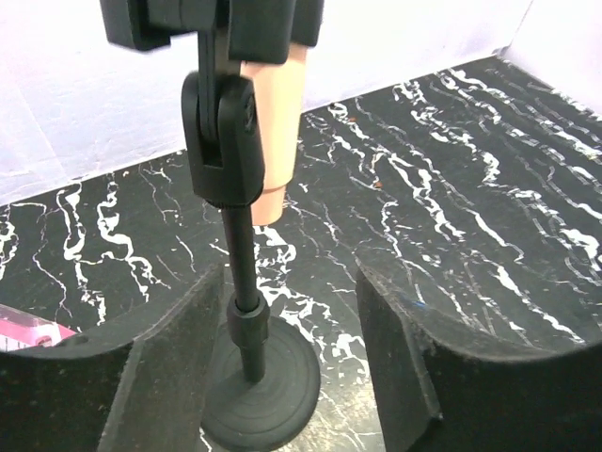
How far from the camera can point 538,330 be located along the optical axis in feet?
0.268

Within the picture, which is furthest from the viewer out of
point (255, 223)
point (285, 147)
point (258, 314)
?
point (258, 314)

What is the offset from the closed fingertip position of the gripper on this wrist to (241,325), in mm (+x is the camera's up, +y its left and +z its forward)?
(-33, 26, 46)

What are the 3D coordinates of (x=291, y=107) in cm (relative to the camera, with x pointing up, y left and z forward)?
(4.3, 0.1, 13.2)

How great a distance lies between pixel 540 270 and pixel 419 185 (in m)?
0.163

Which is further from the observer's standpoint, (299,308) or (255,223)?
(299,308)

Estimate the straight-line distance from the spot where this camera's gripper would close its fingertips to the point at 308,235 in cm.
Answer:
25.9

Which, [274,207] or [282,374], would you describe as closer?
[274,207]

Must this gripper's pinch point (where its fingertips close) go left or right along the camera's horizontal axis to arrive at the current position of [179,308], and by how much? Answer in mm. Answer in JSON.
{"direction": "left", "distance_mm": 32}

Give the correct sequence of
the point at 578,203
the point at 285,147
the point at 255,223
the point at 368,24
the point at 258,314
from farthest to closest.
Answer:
the point at 368,24
the point at 578,203
the point at 258,314
the point at 255,223
the point at 285,147

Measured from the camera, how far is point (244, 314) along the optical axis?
19.1cm

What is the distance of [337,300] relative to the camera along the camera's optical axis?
36.2 cm

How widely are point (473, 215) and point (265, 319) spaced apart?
0.336 meters

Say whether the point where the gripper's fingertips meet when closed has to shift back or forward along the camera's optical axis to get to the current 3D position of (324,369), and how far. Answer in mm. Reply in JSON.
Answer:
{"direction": "forward", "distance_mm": 172}

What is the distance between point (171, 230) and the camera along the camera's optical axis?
402mm

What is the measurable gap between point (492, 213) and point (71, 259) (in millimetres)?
476

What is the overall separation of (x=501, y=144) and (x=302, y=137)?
0.944ft

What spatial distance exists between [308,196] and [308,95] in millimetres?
179

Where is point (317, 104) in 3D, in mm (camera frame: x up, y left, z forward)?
(187, -35, 556)

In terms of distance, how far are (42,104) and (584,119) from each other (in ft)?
2.441

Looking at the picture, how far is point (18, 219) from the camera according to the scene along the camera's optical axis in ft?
1.314

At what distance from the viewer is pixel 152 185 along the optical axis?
1.450 feet

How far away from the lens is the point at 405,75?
61.5cm

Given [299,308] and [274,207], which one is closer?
[274,207]

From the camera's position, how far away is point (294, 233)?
1.344 ft

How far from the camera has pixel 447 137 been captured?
0.530 meters

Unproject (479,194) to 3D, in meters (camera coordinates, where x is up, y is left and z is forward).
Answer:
(0.044, -0.233, 0.462)
